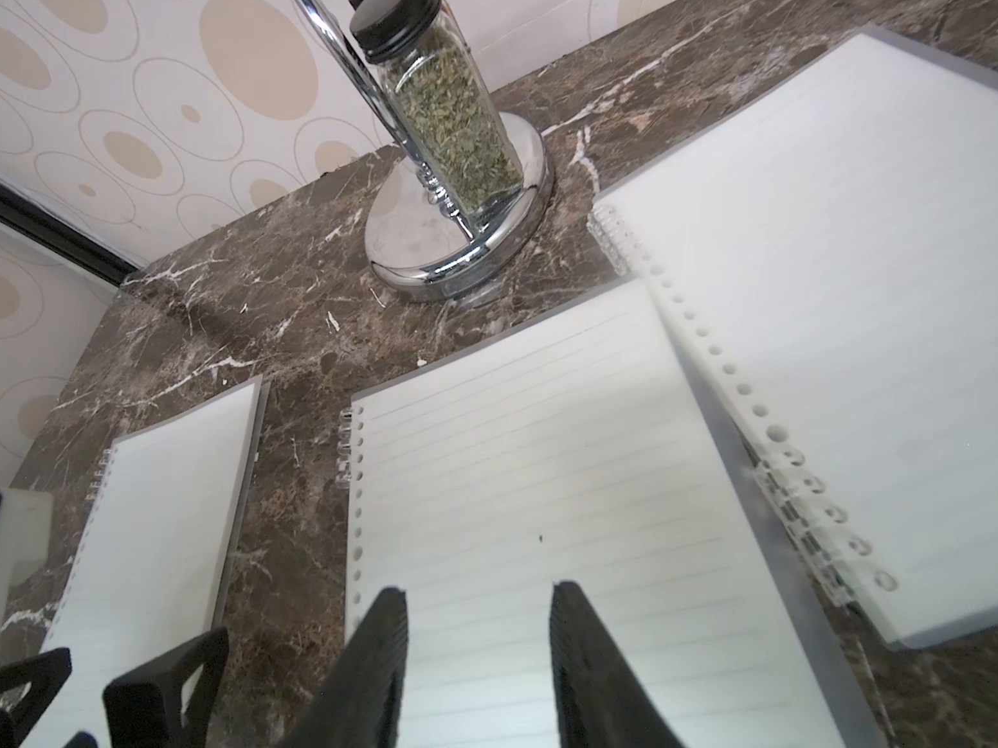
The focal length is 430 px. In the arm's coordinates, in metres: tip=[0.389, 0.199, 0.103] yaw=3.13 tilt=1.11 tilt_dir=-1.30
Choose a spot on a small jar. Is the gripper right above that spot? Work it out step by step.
Small jar: at (409, 36)
Where the gripper would land: (592, 628)
Gap right in the picture ≈ -0.017 m
Gap up in the picture ≈ 0.203 m
Picture right, in the arm's axes = (cos(yaw), sin(yaw)) = (cos(3.13), sin(3.13)) = (-1.000, 0.012)
Picture up, in the arm's axes = (-sin(yaw), cos(yaw)) = (-0.012, -1.000)
Move = gap right * picture right + gap up * picture up = -0.017 * (-1.000, 0.012) + 0.203 * (-0.012, -1.000) = (0.015, -0.203) m
Goal = tip + move = (0.389, 0.199) + (0.015, -0.203) = (0.404, -0.004) m
Distance to move = sqrt(0.015^2 + (-0.203)^2) = 0.204 m
Lined up (within 0.02 m)? 0.204 >= 0.02, so no
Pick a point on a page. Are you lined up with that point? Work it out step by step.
Page: at (872, 243)
Where the gripper would land: (592, 628)
Gap right in the picture ≈ 0.129 m
Gap up in the picture ≈ 0.119 m
Picture right, in the arm's axes = (cos(yaw), sin(yaw)) = (cos(3.13), sin(3.13)) = (-1.000, 0.012)
Picture up, in the arm's axes = (-sin(yaw), cos(yaw)) = (-0.012, -1.000)
Move = gap right * picture right + gap up * picture up = 0.129 * (-1.000, 0.012) + 0.119 * (-0.012, -1.000) = (-0.130, -0.117) m
Goal = tip + move = (0.389, 0.199) + (-0.130, -0.117) = (0.259, 0.082) m
Distance to move = sqrt((-0.130)^2 + (-0.117)^2) = 0.175 m
Lined up (within 0.02 m)? 0.175 >= 0.02, so no
